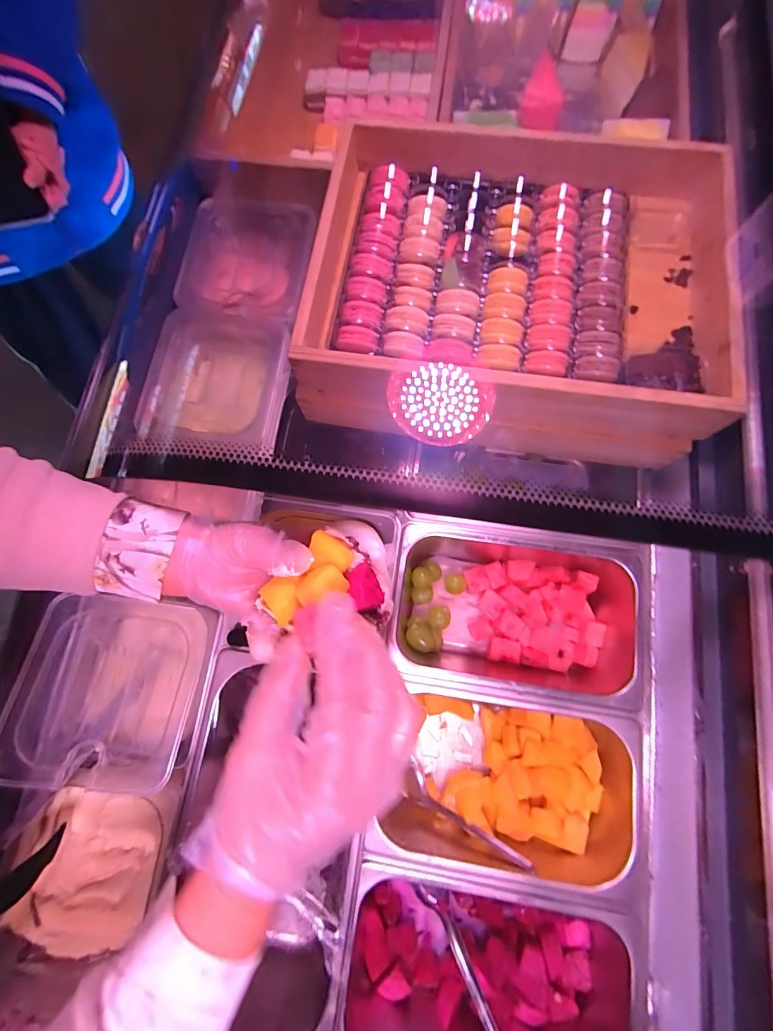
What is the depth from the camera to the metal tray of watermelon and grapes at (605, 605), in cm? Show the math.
Edges: (396, 594), (637, 619)
Actual span parallel to the image plane ≈ 28.1 cm
Span in the image = sqrt((637 - 396)^2 + (619 - 594)^2) = 242 px
Focal length ≈ 410 px
Distance = focal length * actual span / span in the image = 410 * 28.1 / 242 = 47.6 cm
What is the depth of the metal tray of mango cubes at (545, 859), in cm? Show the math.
Edges: (396, 847), (621, 739)
Actual span parallel to the image plane ≈ 26.8 cm
Span in the image = sqrt((621 - 396)^2 + (847 - 739)^2) = 250 px
Distance = focal length * actual span / span in the image = 410 * 26.8 / 250 = 44.0 cm
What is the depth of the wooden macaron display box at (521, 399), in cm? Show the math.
Edges: (297, 309), (743, 309)
Actual span parallel to the image plane ≈ 47.6 cm
Span in the image = 743 - 297 = 446 px
Distance = focal length * actual span / span in the image = 410 * 47.6 / 446 = 43.8 cm
